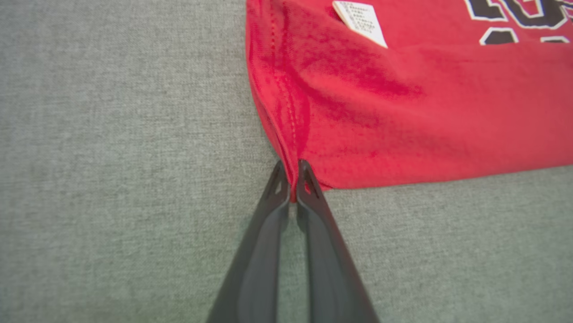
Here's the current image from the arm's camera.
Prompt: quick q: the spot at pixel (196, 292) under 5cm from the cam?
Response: No

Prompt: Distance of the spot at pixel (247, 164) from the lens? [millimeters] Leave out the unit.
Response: 98

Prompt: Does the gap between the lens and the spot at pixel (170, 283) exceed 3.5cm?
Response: Yes

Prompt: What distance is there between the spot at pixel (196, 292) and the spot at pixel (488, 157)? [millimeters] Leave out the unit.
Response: 158

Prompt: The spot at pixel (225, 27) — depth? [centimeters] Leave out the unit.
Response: 11.2

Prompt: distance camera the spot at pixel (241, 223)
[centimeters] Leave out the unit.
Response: 9.3

